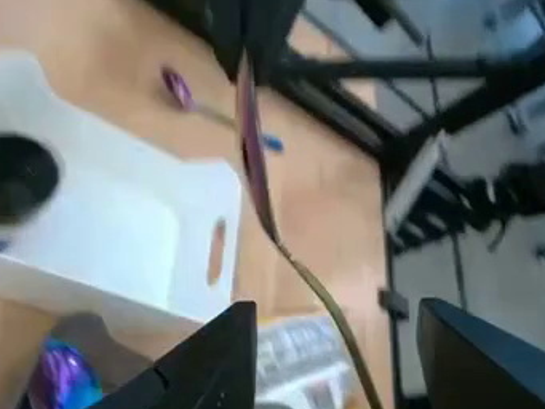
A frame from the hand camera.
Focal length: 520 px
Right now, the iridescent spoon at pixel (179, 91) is 44.4 centimeters from the gripper tips.
